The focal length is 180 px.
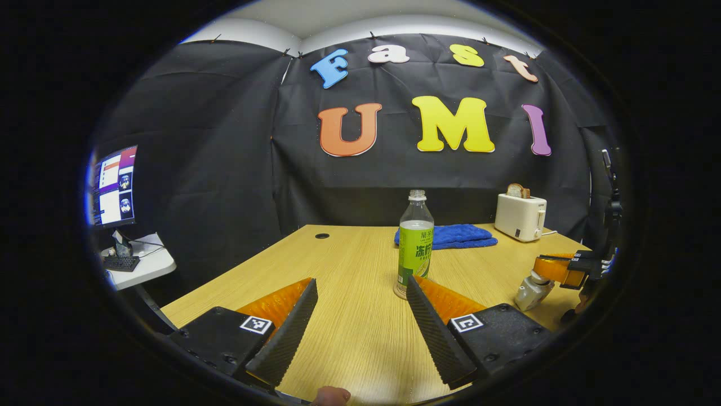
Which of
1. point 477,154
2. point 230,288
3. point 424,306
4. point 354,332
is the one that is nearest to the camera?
point 424,306

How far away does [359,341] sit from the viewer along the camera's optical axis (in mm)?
174

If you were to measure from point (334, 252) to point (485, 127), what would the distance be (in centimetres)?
81.4

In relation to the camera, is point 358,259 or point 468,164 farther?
point 468,164

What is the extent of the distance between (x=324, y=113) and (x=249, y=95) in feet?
1.49

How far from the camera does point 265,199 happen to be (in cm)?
76.8

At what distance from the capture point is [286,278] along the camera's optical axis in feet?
1.10

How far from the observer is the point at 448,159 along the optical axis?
2.054ft

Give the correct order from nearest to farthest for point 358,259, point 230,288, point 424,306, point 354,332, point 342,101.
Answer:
point 424,306 < point 354,332 < point 230,288 < point 358,259 < point 342,101

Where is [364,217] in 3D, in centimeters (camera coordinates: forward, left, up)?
(75.1, -1.6, -4.9)

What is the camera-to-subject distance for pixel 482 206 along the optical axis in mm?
626

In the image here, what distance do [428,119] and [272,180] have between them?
2.558 ft

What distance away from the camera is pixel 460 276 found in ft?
1.02

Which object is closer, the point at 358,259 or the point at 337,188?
the point at 358,259

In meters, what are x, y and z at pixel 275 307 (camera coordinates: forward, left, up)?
(0.089, 0.054, -0.073)

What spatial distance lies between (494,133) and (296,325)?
89.9cm

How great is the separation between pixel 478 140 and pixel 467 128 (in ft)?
0.24

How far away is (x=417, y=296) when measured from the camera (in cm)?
11.3

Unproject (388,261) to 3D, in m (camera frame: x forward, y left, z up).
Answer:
(0.423, -0.069, -0.152)

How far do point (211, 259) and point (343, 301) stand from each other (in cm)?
65.2

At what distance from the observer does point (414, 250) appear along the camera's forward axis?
0.27 m

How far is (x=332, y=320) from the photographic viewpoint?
0.22 metres
